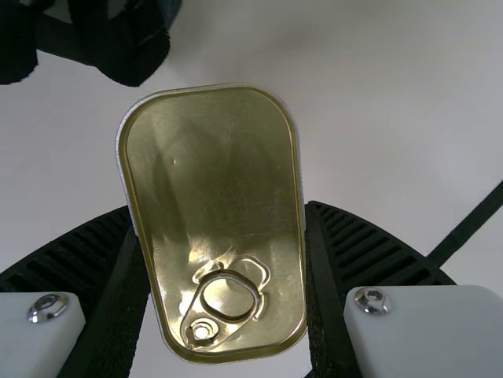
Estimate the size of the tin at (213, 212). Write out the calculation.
Real span ≈ 9.3 cm
Edges: (199, 86), (231, 361)
Span in pixels = √((231 − 199)² + (361 − 86)²) = 277 px
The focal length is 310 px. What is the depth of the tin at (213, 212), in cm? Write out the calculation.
Depth = focal length × real span ÷ span in pixels = 310 × 9.3 ÷ 277 = 10.4 cm
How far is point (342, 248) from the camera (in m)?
0.09
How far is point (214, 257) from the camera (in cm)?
10.2
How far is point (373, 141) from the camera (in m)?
0.28
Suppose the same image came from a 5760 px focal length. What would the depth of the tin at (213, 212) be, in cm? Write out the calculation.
Depth = focal length × real span ÷ span in pixels = 5760 × 9.3 ÷ 277 = 193.4 cm
